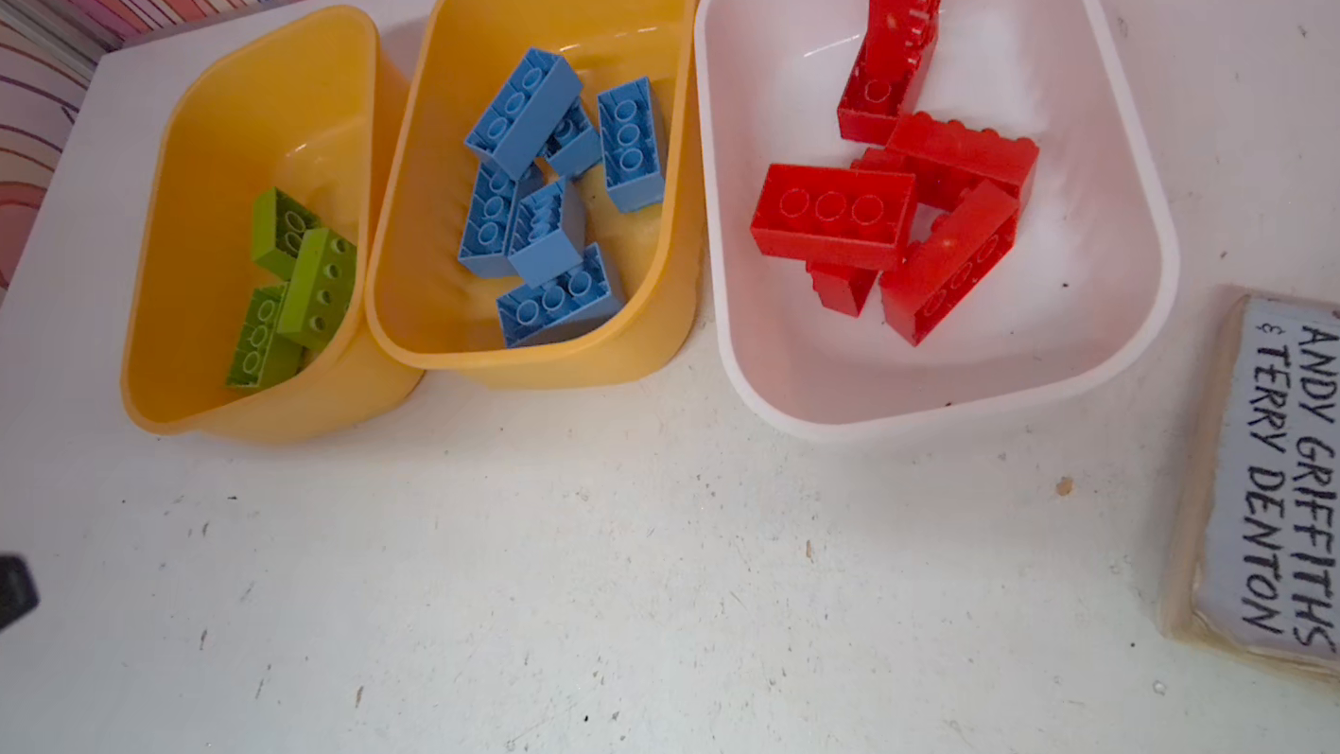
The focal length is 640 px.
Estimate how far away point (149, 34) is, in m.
0.612
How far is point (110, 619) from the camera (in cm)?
39.5
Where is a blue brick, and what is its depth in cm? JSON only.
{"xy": [630, 122], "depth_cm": 35.1}
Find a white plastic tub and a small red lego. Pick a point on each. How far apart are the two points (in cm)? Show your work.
White plastic tub: pixel (1065, 315), depth ~ 28.0 cm
Small red lego: pixel (831, 217), depth ~ 26.3 cm
Offset in the image plane ~ 11.1 cm
Depth offset = 28.0 - 26.3 = 1.7 cm
Straight-line distance = sqrt(offset in the image plane**2 + depth offset**2) = sqrt(11.1**2 + 1.7**2) = 11.2 cm
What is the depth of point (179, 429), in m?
0.326
